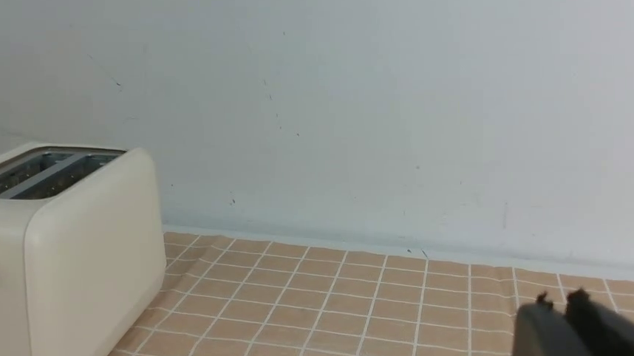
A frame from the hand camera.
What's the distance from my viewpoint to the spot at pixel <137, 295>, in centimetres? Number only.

61.2

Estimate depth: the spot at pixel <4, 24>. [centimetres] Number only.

86.6

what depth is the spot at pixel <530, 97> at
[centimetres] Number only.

75.5

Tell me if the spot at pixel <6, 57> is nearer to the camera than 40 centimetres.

No

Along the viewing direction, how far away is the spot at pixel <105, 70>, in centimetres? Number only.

85.5

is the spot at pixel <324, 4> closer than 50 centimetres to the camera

No

